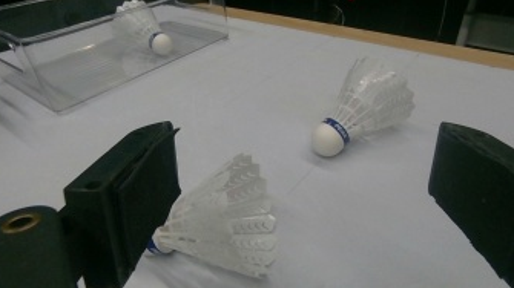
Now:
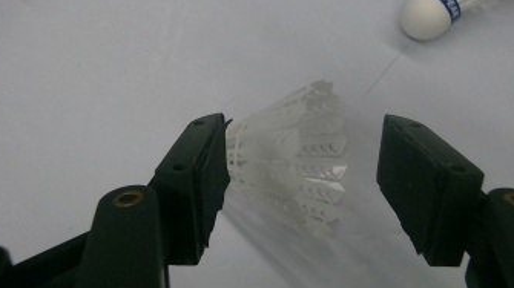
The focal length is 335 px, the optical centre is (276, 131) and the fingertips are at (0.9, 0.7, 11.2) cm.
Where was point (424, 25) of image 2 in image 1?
[326, 144]
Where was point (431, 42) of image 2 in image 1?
[335, 158]
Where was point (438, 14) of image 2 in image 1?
[333, 136]
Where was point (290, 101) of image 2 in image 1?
[218, 173]
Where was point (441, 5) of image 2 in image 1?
[334, 130]
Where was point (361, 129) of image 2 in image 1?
[287, 213]
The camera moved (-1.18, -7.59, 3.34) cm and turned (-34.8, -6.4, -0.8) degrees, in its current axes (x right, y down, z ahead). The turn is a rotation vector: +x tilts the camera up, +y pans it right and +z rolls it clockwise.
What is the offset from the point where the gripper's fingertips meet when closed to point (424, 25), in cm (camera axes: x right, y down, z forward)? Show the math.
In image 1: (326, 144)
Lens distortion: small
Corrected for the turn = (326, 144) rotated by (34.8, 6.4, 0.8) degrees = (381, -85)
Disparity in y = -85 - 25 = -110 px
Pixels from centre = -85 - 131 = -216 px
Depth = (focal length * move down - pixels from centre * move ahead) / disparity = (335 * (-7.59) - (-216) * 3.34) / (-110) = (-2542.65 - (-721.44)) / (-110) = -1821.21 / (-110) = 16.6 cm
Right of the camera = (x - centre x) * depth / focal length = (424 - 276) * 16.6 / 335 = 7.3 cm
Down from the camera = (y - centre y) * depth / focal length = (25 - 131) * 16.6 / 335 = -5.3 cm
From the fingertips = (right, down, depth) - fingertips = (7.3, -5.3, 16.6) - (0.9, 0.7, 11.2) = (6.4, -6.0, 5.4) cm
Between the fingers? no
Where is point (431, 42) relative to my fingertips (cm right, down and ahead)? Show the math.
In image 1: (335, 158)
Lens distortion: small
Corrected for the turn = (335, 158) rotated by (34.8, 6.4, 0.8) degrees = (389, -65)
Disparity in y = -65 - 42 = -107 px
Pixels from centre = -65 - 131 = -196 px
Depth = (focal length * move down - pixels from centre * move ahead) / disparity = (335 * (-7.59) - (-196) * 3.34) / (-107) = (-2542.65 - (-654.64)) / (-107) = -1888.01 / (-107) = 17.6 cm
Right of the camera = (x - centre x) * depth / focal length = (431 - 276) * 17.6 / 335 = 8.1 cm
Down from the camera = (y - centre y) * depth / focal length = (42 - 131) * 17.6 / 335 = -4.7 cm
From the fingertips = (right, down, depth) - fingertips = (8.1, -4.7, 17.6) - (0.9, 0.7, 11.2) = (7.2, -5.4, 6.4) cm
Between the fingers? no
